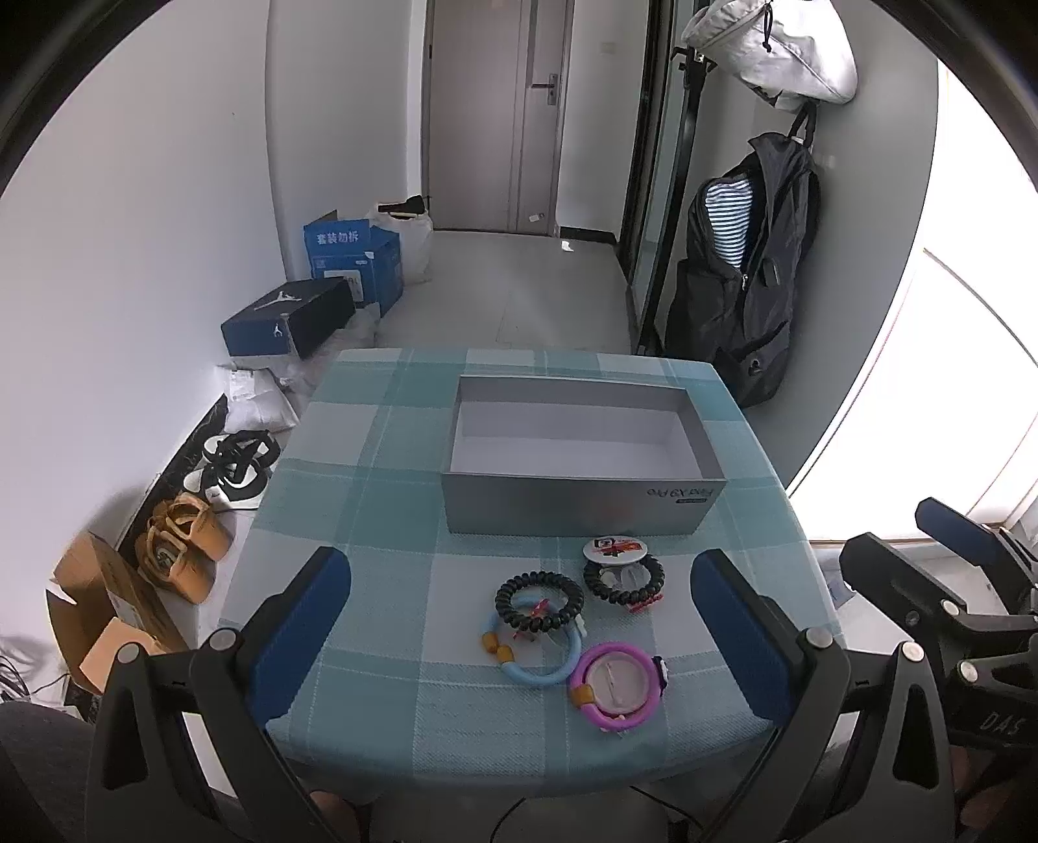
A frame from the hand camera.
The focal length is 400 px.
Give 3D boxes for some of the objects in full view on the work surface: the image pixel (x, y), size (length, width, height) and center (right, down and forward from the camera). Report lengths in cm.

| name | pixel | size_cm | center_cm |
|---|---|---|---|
| purple hair tie | [580, 694] | [5.4, 5.0, 1.8] | [5.5, 14.8, 18.3] |
| gray open box | [531, 456] | [19.2, 10.8, 6.2] | [4.3, 2.3, 28.4] |

